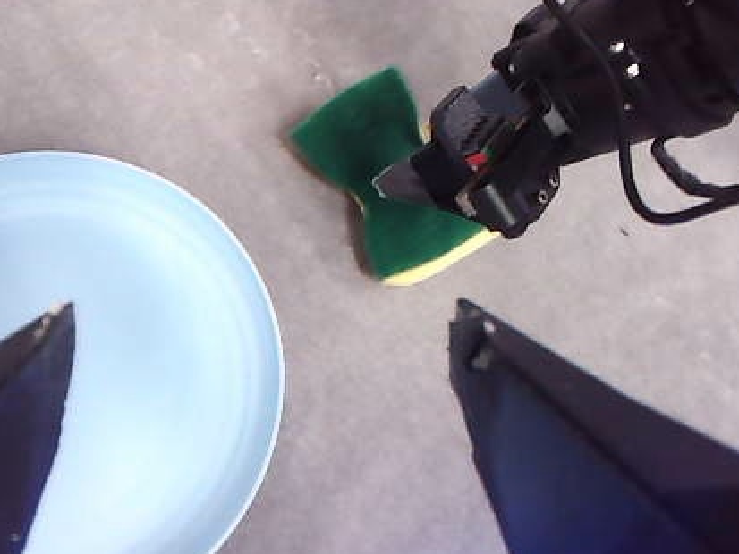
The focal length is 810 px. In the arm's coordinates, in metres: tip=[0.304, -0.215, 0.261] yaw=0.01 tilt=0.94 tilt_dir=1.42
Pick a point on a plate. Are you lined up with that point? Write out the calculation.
Plate: at (6, 236)
Where the gripper would land if lowered straight down: (136, 543)
Offset right in the picture ~ -0.073 m
Offset up in the picture ~ 0.128 m
Picture right, in the arm's axes = (cos(yaw), sin(yaw)) = (cos(0.01), sin(0.01)) = (1.000, 0.010)
Picture up, in the arm's axes = (-sin(yaw), cos(yaw)) = (-0.010, 1.000)
Move = offset right * picture right + offset up * picture up = -0.073 * (1.000, 0.010) + 0.128 * (-0.010, 1.000) = (-0.074, 0.127) m
Target = tip + move = (0.304, -0.215) + (-0.074, 0.127) = (0.230, -0.088) m
Distance to move = sqrt((-0.074)**2 + 0.127**2) = 0.147 m
Lined up (within 0.02 m)? 0.147 >= 0.02, so no
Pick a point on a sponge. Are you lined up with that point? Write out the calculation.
Sponge: at (364, 129)
Where the gripper would land if lowered straight down: (136, 543)
Offset right in the picture ~ 0.104 m
Offset up in the picture ~ 0.206 m
Picture right, in the arm's axes = (cos(yaw), sin(yaw)) = (cos(0.01), sin(0.01)) = (1.000, 0.010)
Picture up, in the arm's axes = (-sin(yaw), cos(yaw)) = (-0.010, 1.000)
Move = offset right * picture right + offset up * picture up = 0.104 * (1.000, 0.010) + 0.206 * (-0.010, 1.000) = (0.102, 0.207) m
Target = tip + move = (0.304, -0.215) + (0.102, 0.207) = (0.406, -0.008) m
Distance to move = sqrt(0.102**2 + 0.207**2) = 0.231 m
Lined up (within 0.02 m)? 0.231 >= 0.02, so no
